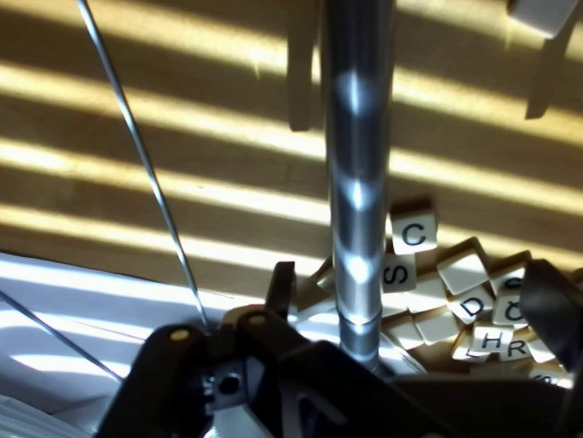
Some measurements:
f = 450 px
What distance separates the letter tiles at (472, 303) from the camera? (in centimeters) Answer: Somewhere near 20.1cm.
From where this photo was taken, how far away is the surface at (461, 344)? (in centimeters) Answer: Roughly 21.5cm.
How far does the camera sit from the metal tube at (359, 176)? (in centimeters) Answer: Roughly 13.2cm from the viewpoint.
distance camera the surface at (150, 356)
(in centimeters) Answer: The surface at (150, 356) sits about 10.3cm away.
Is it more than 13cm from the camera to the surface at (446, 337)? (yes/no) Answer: Yes
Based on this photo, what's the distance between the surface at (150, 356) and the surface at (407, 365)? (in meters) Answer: It comes to 0.155m.
